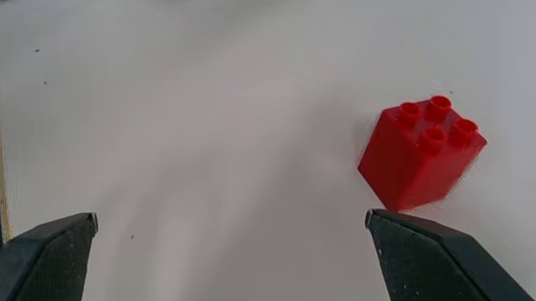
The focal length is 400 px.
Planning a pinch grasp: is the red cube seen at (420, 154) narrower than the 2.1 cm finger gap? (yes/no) No.
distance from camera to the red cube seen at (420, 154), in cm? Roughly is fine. Looks like 16 cm.
